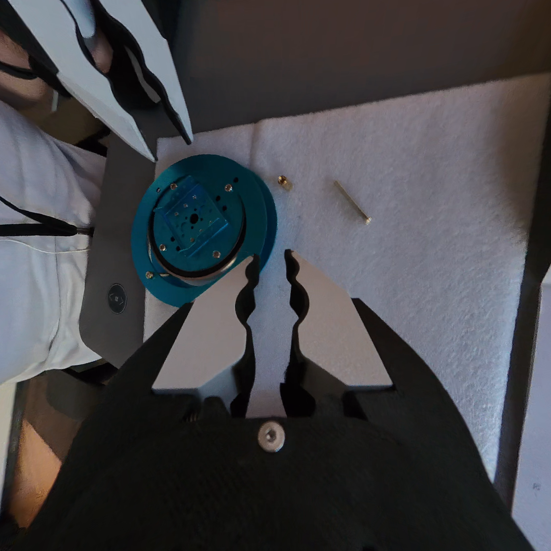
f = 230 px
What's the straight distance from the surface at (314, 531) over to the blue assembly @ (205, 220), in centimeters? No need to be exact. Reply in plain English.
From the surface at (314, 531) to the blue assembly @ (205, 220) it is 17 cm.
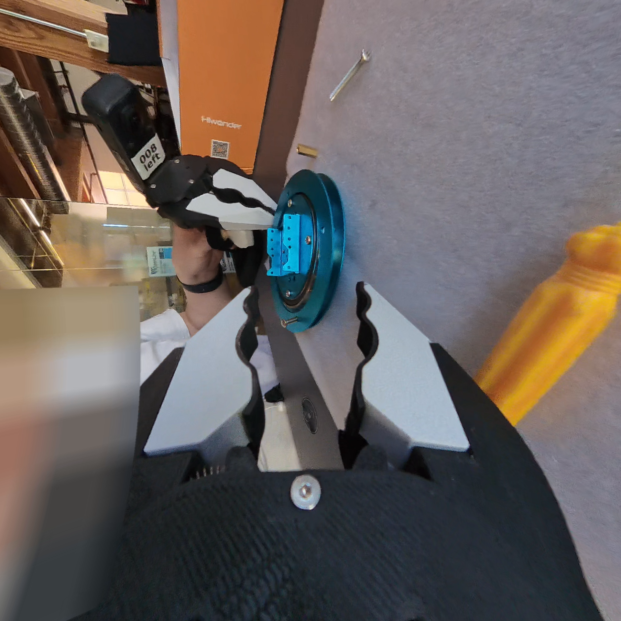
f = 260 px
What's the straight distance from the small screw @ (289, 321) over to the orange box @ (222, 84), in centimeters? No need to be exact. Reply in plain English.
From the small screw @ (289, 321) to the orange box @ (222, 84) it is 24 cm.
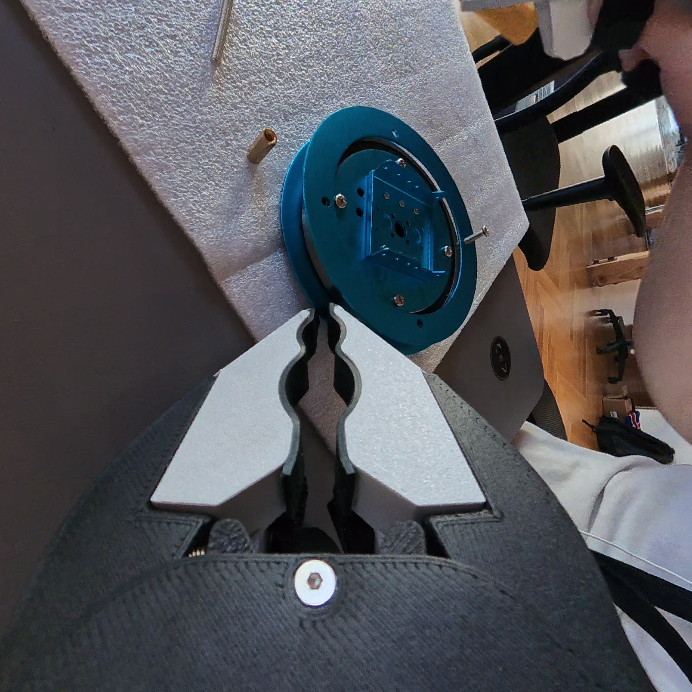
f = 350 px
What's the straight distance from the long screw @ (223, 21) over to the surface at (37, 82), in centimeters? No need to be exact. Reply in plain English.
From the long screw @ (223, 21) to the surface at (37, 82) it is 8 cm.
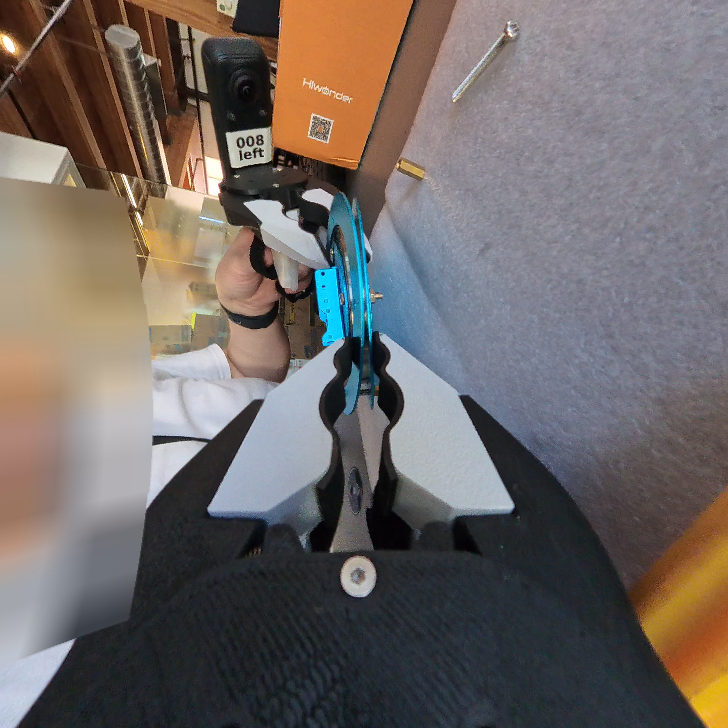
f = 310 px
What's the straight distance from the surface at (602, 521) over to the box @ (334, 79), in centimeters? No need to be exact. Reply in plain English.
From the surface at (602, 521) to the box @ (334, 79) it is 33 cm.
